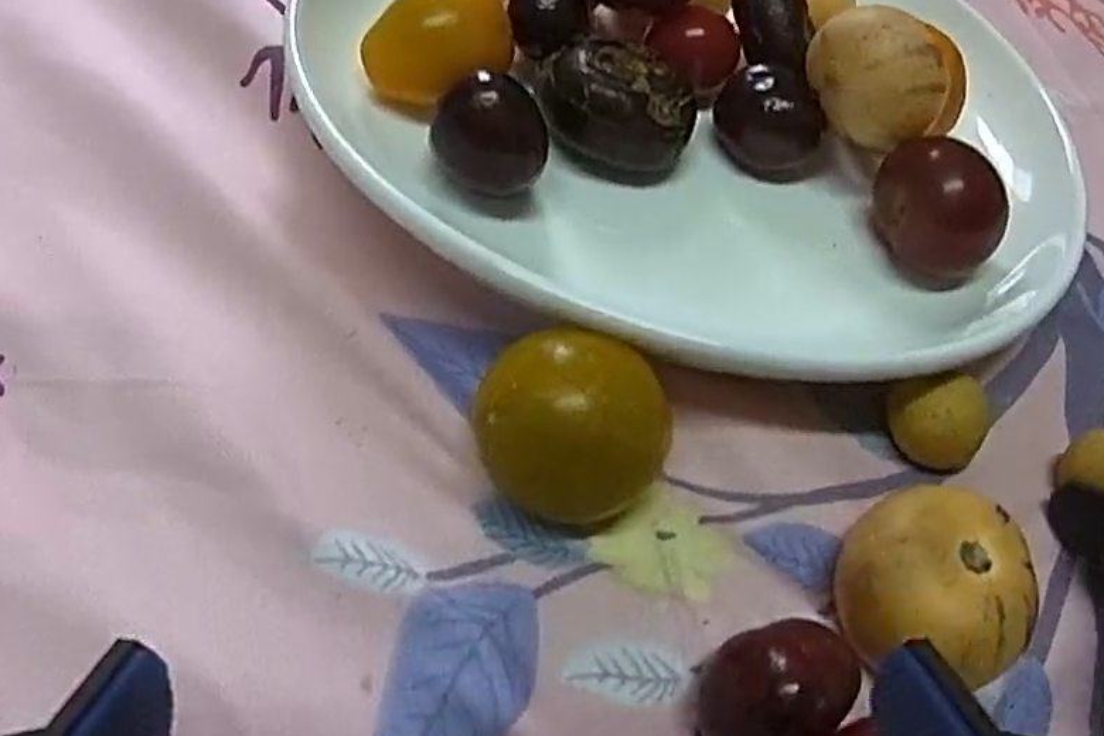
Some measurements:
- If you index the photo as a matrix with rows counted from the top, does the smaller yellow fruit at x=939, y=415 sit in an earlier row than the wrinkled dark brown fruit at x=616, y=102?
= no
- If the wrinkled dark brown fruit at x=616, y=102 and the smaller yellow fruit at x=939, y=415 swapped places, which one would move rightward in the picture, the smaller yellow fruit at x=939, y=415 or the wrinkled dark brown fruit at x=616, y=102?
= the wrinkled dark brown fruit
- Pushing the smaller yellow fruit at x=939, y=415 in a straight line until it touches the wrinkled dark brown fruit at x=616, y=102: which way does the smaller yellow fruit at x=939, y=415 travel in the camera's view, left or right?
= left
